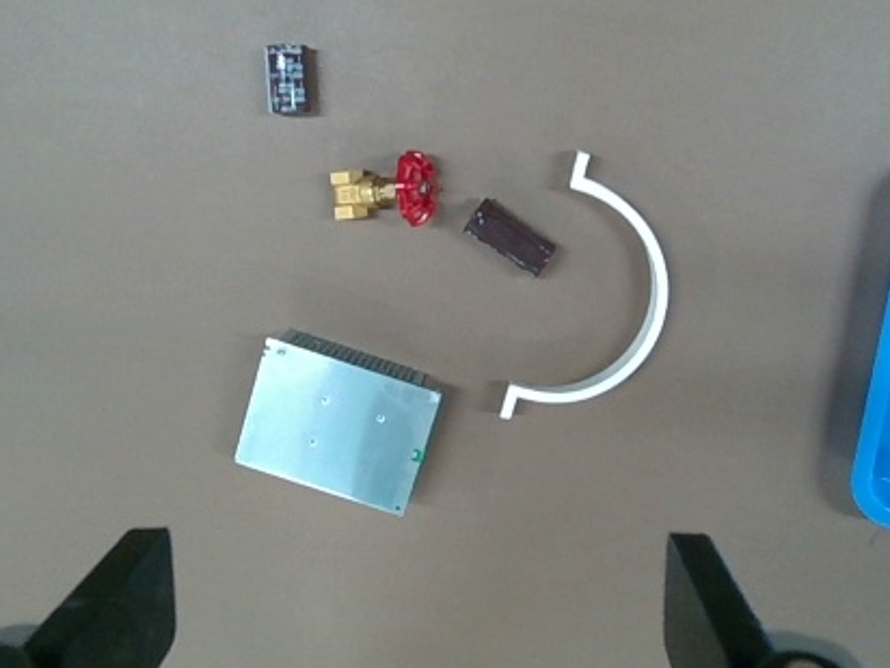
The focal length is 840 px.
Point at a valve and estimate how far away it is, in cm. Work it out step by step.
Pixel: (361, 193)
Edges: (335, 198), (438, 185)
Size in the image = sqrt((438 - 335)^2 + (198 - 185)^2) = 104 px
Actual size ≈ 7.3 cm
Depth = focal length * actual size / size in the image = 840 * 7.3 / 104 = 59.0 cm
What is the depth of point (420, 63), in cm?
59.4
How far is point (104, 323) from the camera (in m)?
0.635
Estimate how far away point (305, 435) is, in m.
0.598
